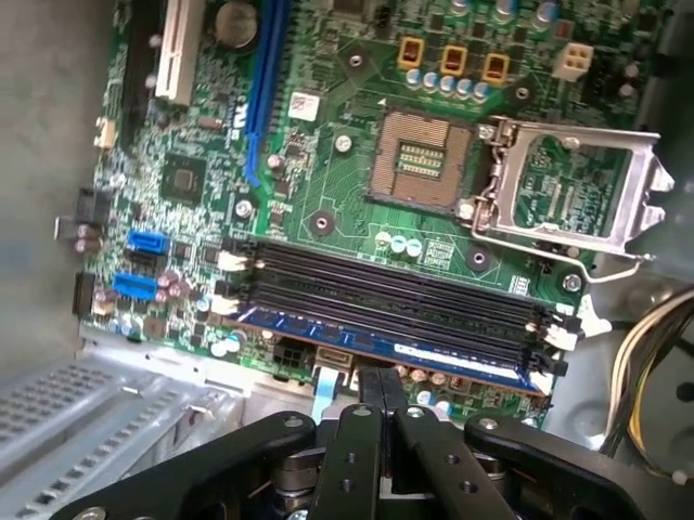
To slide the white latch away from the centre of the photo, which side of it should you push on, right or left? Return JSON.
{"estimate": "left"}
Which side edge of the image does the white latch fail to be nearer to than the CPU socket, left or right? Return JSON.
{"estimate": "left"}
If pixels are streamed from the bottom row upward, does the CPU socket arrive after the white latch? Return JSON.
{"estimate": "yes"}
